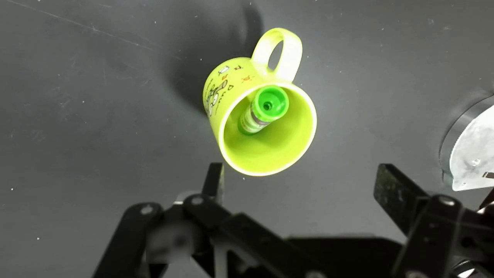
In reality, the lime-green mug is 8.8cm wide.
